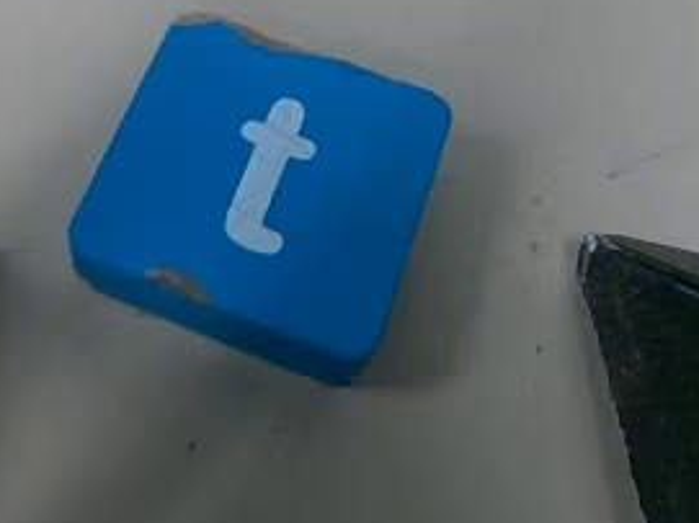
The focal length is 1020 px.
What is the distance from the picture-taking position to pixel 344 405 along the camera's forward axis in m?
0.102

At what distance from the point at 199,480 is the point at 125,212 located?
1.03 inches

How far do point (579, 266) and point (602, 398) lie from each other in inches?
0.53

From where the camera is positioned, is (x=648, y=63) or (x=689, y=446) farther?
(x=648, y=63)

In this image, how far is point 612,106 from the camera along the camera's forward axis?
0.392 feet

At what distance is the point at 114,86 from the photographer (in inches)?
4.39

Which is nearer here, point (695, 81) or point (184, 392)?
point (184, 392)

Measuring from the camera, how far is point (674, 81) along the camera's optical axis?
0.123m

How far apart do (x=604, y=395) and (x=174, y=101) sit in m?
0.051

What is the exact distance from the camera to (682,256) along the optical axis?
0.098 metres

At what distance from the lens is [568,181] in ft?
0.377

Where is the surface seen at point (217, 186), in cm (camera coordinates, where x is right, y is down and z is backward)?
(-1.3, -0.7, -9.6)

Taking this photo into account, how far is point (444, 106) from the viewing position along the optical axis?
104 millimetres

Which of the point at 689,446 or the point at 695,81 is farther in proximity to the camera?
the point at 695,81

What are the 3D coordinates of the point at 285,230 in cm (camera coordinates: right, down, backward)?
(-0.6, -0.3, -9.6)

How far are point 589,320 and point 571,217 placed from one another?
11mm

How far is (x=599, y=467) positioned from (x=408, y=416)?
1.8 centimetres

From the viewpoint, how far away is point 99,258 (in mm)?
92

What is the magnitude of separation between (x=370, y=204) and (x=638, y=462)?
0.033 m

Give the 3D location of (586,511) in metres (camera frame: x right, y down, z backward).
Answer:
(0.021, 0.023, -0.102)

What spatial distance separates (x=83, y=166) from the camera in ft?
0.352
